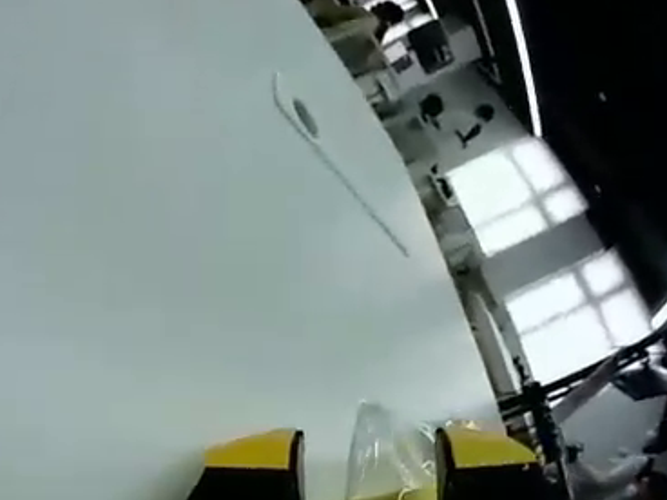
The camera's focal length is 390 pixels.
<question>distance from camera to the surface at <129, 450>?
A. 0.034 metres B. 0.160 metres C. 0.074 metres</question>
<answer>C. 0.074 metres</answer>
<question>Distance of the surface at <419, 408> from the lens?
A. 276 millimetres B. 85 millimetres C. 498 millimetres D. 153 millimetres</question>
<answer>A. 276 millimetres</answer>
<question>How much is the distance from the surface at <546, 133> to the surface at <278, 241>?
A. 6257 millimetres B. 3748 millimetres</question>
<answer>A. 6257 millimetres</answer>
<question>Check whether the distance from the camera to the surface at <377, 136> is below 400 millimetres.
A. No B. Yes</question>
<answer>A. No</answer>
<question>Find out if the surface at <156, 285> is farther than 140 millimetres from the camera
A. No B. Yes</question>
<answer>A. No</answer>
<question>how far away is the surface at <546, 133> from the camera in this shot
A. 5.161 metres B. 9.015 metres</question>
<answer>A. 5.161 metres</answer>
